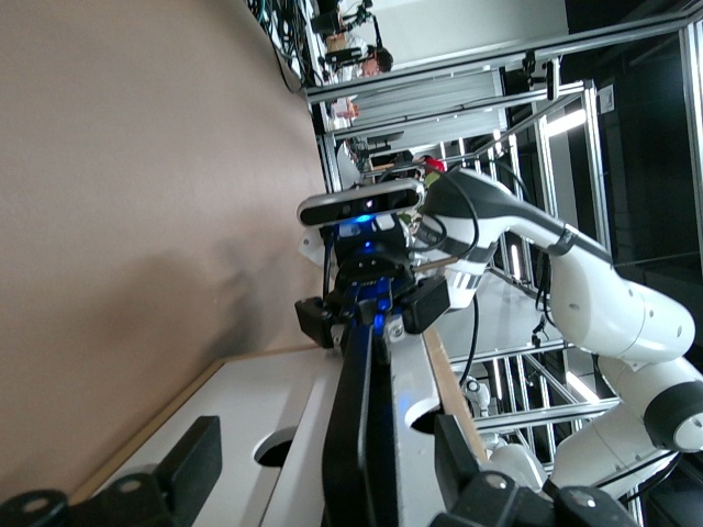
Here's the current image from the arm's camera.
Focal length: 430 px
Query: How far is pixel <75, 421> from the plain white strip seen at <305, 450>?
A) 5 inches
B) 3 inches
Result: A)
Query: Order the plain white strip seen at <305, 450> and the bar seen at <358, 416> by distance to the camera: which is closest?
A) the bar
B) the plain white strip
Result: A)
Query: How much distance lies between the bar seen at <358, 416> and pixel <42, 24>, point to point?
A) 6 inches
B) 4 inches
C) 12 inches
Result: C)
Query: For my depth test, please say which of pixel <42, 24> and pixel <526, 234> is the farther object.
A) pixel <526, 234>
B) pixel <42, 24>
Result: A)
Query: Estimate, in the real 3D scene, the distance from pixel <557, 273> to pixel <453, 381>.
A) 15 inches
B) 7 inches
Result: A)
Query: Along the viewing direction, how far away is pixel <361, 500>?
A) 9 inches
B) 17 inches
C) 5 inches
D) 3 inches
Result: C)
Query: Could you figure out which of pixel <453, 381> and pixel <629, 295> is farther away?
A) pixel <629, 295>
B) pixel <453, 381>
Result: A)
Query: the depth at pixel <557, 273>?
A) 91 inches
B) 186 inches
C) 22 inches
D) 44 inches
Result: C)
